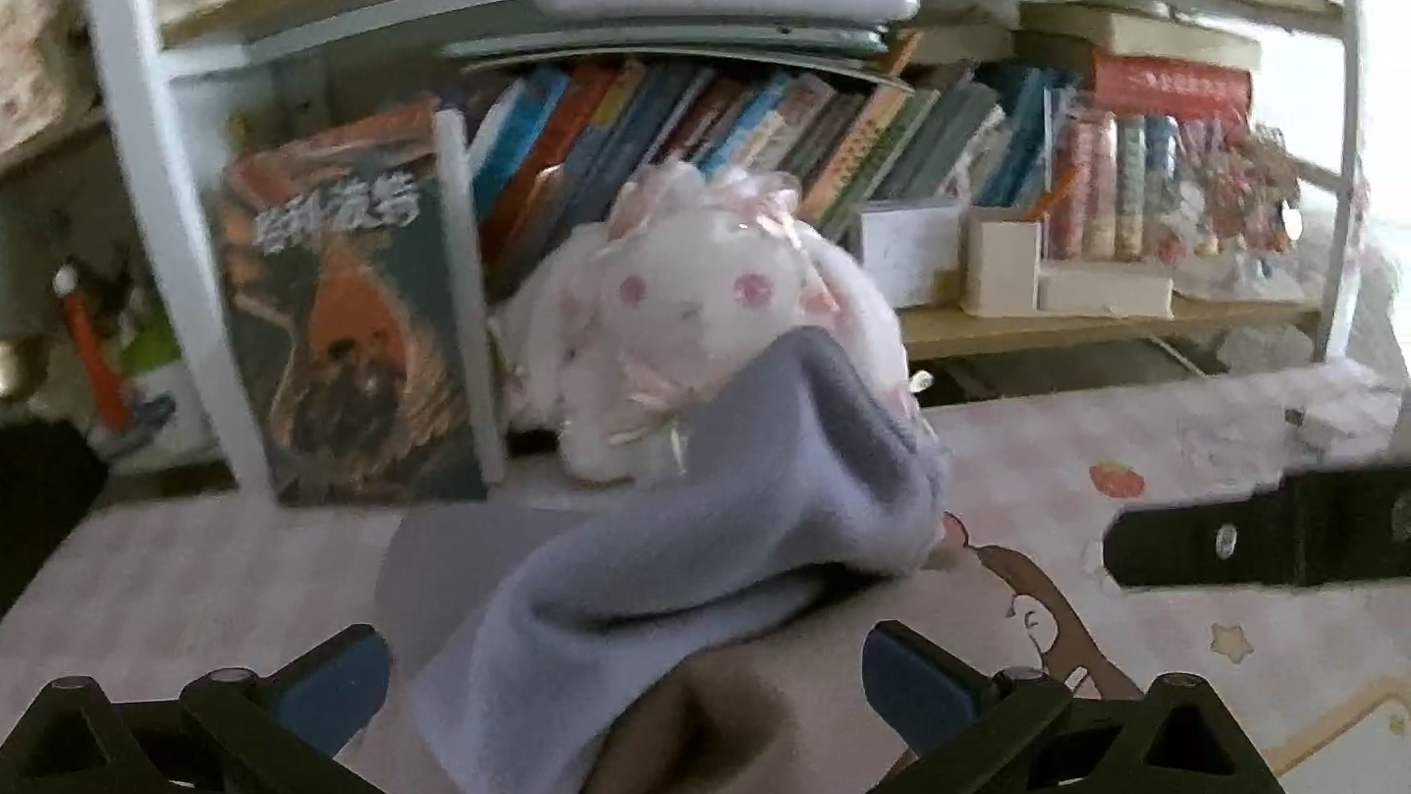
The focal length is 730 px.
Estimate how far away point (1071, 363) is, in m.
0.490
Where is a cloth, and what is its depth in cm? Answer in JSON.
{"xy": [802, 481], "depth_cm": 15.8}
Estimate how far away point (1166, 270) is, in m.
0.454
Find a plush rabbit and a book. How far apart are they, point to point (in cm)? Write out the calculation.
Plush rabbit: pixel (644, 312), depth ≈ 37.1 cm
Book: pixel (350, 259), depth ≈ 39.1 cm
Gap across the image ≈ 17.3 cm
Depth gap = 39.1 - 37.1 = 2.0 cm
Total distance = √(gap across the image² + depth gap²) = √(17.3² + 2.0²) = 17.4 cm
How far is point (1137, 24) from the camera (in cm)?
39.1
